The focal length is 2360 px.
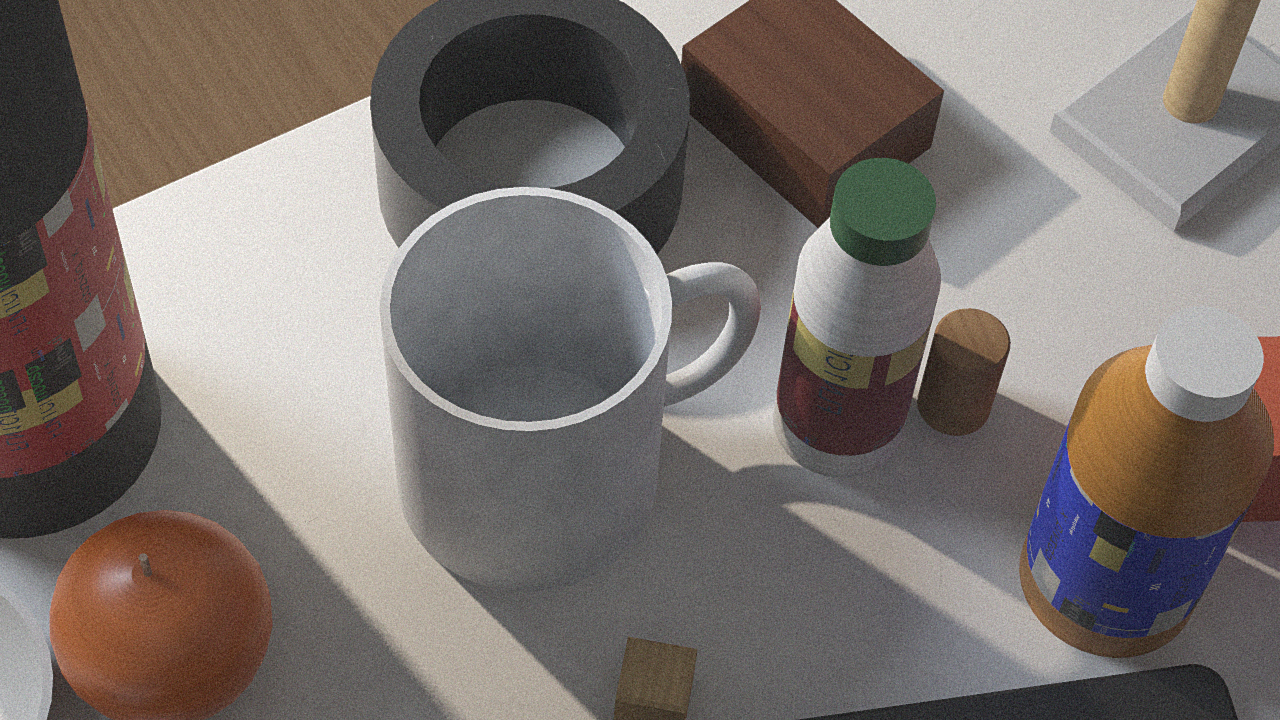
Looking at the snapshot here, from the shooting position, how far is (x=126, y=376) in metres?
0.739

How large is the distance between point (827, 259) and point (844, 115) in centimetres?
13.4

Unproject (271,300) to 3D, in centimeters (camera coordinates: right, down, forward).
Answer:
(-12.8, -2.1, 81.9)

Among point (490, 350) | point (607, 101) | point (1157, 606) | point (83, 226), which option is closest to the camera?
point (83, 226)

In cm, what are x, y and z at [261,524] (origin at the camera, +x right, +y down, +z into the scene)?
(-12.4, 5.4, 77.2)

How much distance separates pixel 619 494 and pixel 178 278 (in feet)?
0.630

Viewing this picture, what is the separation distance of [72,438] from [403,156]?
0.485 feet

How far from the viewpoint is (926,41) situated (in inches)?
35.12

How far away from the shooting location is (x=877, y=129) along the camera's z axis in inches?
32.55

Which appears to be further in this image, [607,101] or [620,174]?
[607,101]

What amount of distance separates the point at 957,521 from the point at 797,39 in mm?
187

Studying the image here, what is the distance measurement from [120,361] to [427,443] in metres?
0.103

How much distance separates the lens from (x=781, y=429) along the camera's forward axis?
78.9 cm

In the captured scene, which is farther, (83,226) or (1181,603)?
(1181,603)

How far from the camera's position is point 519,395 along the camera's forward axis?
79.8cm

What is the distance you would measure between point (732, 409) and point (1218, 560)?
17.2 cm

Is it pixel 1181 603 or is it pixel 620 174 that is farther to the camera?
pixel 620 174

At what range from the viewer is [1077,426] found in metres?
0.691

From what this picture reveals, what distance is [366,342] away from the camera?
81.1 cm

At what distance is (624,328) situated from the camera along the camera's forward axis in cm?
75.8

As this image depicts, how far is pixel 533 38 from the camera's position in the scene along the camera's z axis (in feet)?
2.757

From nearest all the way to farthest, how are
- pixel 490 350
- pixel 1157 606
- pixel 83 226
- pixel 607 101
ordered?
pixel 83 226 < pixel 1157 606 < pixel 490 350 < pixel 607 101

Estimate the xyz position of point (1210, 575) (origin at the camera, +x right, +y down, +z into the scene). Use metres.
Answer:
(0.176, 0.066, 0.729)
